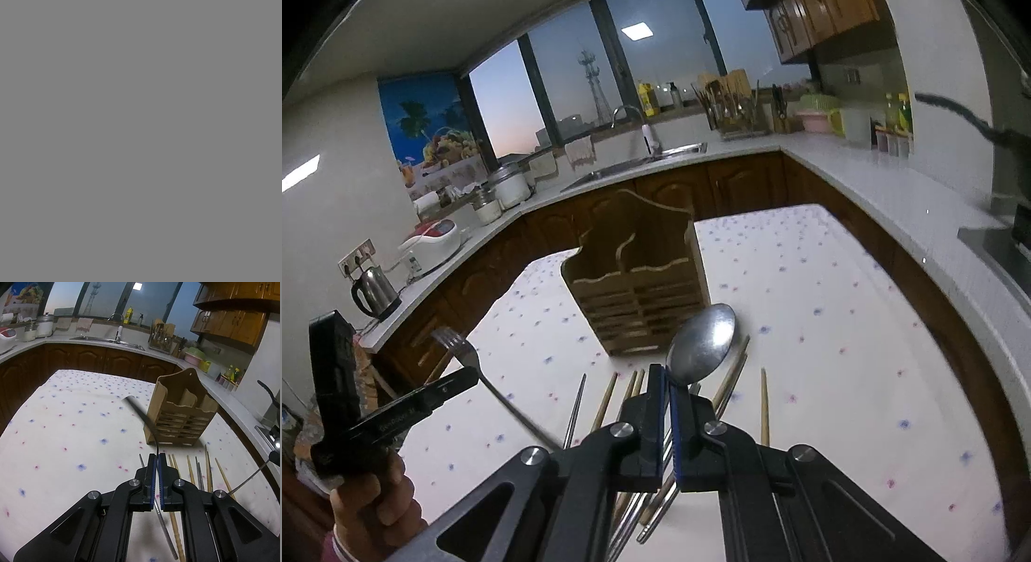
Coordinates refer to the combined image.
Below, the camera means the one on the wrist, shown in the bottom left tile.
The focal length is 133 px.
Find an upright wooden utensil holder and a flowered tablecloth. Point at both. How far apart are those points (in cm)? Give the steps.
Upright wooden utensil holder: pixel (181, 416), depth ≈ 28.0 cm
Flowered tablecloth: pixel (65, 437), depth ≈ 23.5 cm
Difference in the image plane ≈ 25.2 cm
Depth difference = 28.0 - 23.5 = 4.5 cm
Total distance = √(difference in the image plane² + depth difference²) = √(25.2² + 4.5²) = 25.6 cm
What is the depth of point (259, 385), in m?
0.695
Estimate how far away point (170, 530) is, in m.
0.164
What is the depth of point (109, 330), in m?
1.311
